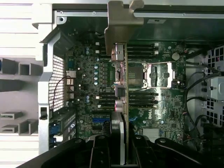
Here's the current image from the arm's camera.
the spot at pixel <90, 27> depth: 26.7cm
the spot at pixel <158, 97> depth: 35.6cm
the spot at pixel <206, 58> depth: 36.8cm
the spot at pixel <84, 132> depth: 36.2cm
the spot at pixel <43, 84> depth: 20.8cm
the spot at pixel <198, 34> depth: 30.4cm
